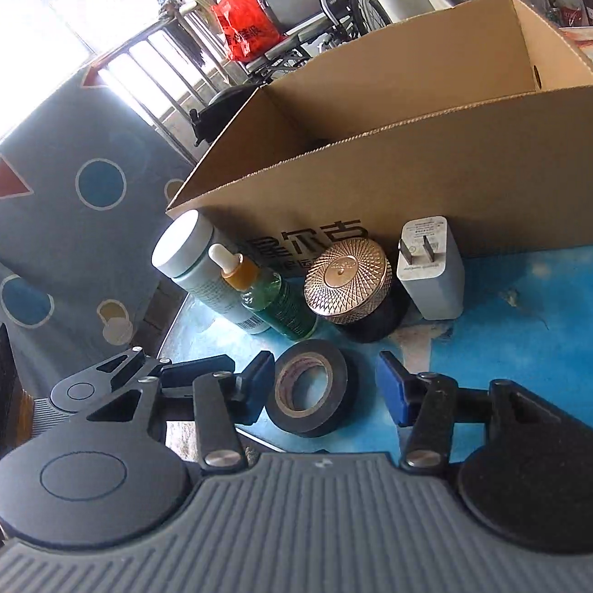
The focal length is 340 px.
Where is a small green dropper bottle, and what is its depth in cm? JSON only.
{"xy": [274, 299], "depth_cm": 23.1}
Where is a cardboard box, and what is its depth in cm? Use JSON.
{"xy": [469, 114], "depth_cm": 13.2}
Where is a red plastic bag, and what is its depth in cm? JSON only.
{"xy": [249, 29], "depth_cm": 112.8}
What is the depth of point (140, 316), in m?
1.262
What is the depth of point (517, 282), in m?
0.195
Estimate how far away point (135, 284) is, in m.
1.251
